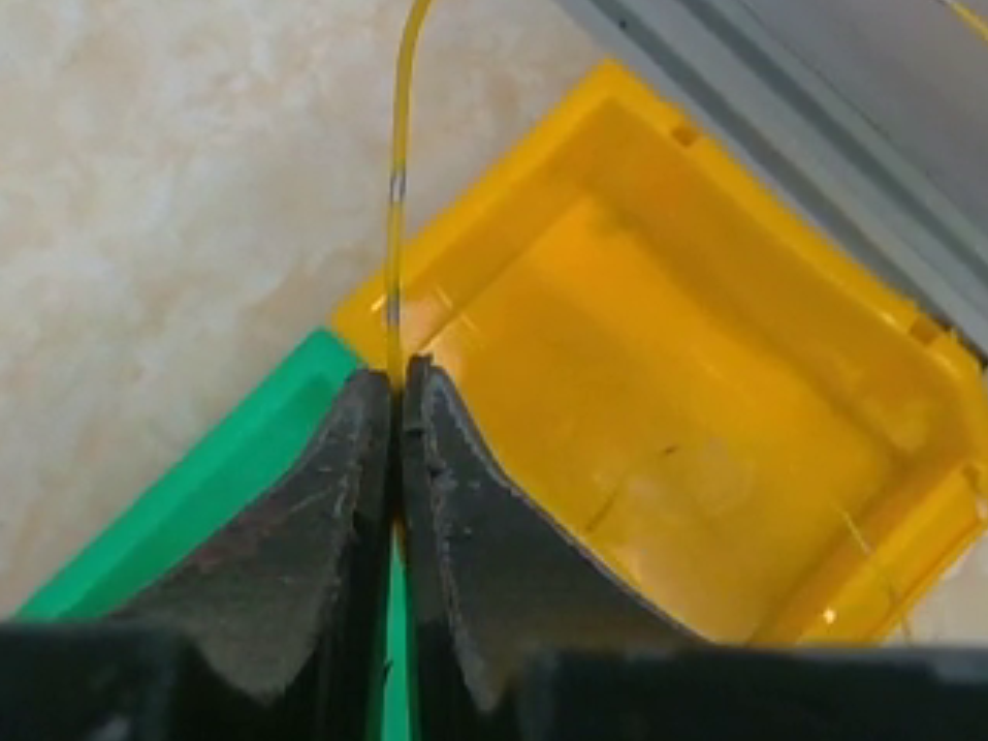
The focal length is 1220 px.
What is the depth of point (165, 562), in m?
0.353
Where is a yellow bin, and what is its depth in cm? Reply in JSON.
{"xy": [778, 448], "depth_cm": 40.9}
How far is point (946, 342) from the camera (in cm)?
34.0
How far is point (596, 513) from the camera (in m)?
0.405
